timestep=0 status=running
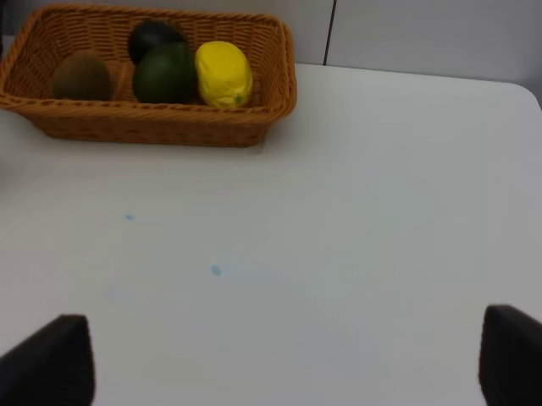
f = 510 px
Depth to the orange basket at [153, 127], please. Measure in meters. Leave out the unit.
0.522

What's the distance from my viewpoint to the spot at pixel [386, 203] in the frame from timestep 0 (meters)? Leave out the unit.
0.524

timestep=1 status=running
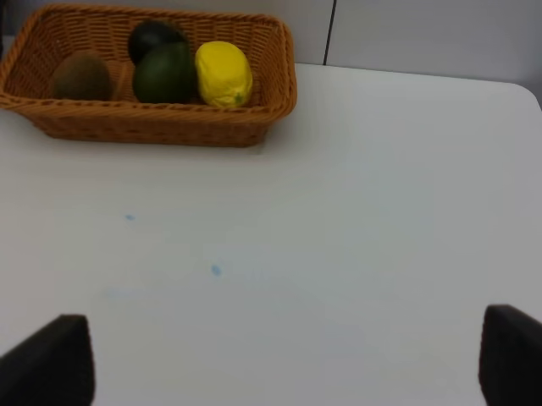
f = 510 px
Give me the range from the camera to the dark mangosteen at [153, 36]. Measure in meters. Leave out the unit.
0.566

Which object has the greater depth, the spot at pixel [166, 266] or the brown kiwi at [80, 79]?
brown kiwi at [80, 79]

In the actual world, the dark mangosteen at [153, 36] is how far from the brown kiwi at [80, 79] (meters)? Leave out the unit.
0.095

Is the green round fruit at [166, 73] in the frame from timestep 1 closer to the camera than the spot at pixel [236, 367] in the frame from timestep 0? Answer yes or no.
No.

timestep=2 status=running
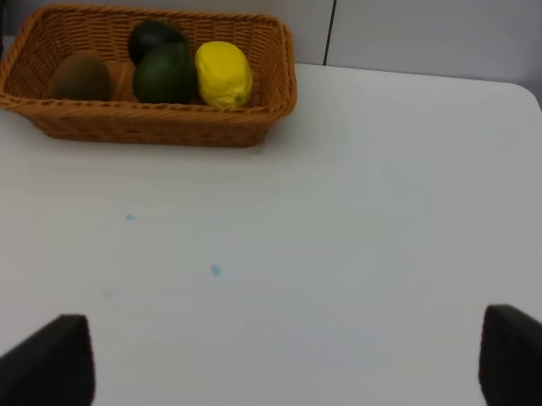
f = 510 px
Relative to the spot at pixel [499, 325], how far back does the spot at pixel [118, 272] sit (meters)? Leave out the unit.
0.336

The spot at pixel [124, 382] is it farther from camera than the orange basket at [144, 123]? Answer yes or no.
No.

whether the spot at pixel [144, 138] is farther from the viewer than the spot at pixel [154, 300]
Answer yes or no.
Yes.

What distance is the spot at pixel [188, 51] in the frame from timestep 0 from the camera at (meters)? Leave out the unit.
0.548

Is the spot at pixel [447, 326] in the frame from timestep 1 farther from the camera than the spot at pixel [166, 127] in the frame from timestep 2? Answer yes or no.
No.

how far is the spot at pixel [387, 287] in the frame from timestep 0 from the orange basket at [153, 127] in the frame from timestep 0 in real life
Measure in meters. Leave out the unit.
0.279

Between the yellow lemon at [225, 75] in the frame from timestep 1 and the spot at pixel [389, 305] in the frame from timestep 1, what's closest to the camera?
spot at pixel [389, 305] in the frame from timestep 1

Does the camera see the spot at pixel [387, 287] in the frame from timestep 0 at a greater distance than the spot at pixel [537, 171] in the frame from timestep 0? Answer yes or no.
No.

